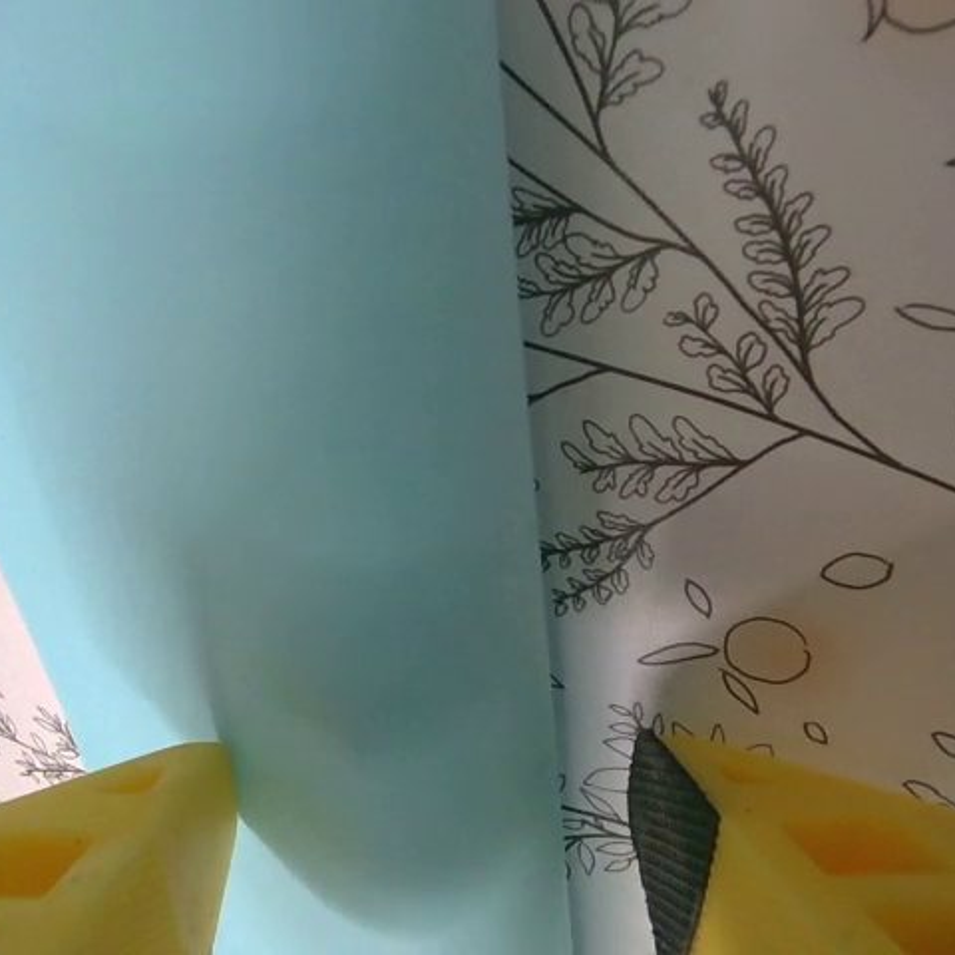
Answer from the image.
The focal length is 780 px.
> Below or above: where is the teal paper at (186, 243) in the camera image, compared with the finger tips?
The teal paper at (186, 243) appears above the finger tips in the camera image.
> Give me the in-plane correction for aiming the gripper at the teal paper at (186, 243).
3 cm left and 6 cm up should do it.
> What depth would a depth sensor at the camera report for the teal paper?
Roughly 8 cm from the viewpoint.
